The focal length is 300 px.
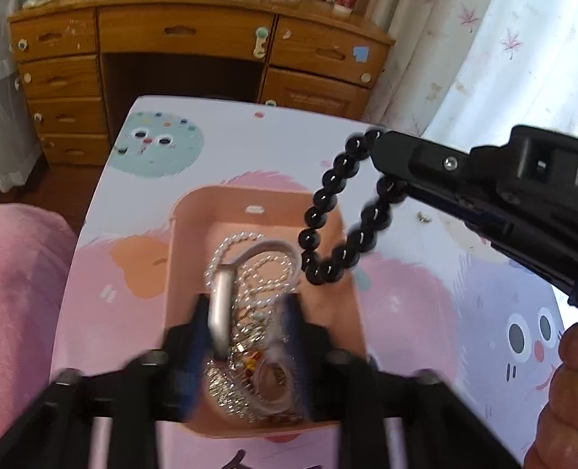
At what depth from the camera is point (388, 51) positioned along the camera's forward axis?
0.726 meters

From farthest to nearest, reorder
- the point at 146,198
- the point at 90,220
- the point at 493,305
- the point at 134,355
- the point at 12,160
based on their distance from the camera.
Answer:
the point at 12,160
the point at 493,305
the point at 146,198
the point at 90,220
the point at 134,355

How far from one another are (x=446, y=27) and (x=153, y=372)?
2.658ft

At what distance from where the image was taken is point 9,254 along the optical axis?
29.5 cm

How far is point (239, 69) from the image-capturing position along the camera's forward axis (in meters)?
0.754

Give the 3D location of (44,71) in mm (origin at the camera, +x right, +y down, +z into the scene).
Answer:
(-773, -530, 592)

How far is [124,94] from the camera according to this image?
802 mm

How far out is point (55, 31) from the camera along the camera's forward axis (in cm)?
50.1

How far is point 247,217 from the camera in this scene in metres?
0.260

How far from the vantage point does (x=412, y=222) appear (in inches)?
13.32

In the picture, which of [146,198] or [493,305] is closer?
[146,198]

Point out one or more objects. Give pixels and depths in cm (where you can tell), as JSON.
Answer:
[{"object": "pink open box", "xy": [211, 217], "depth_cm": 24.9}, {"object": "pearl chain", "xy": [259, 265]}, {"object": "wooden desk", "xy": [187, 45], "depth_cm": 66.1}, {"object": "silver bangle", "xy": [223, 308]}]

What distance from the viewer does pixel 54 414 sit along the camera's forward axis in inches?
1.70

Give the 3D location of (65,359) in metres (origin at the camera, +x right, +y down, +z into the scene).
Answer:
(-0.161, 0.097, 0.157)

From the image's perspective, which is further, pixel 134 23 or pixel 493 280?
pixel 134 23

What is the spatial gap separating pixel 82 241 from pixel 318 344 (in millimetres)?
230

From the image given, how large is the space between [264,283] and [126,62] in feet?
2.783

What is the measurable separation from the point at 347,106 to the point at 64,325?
3.085ft
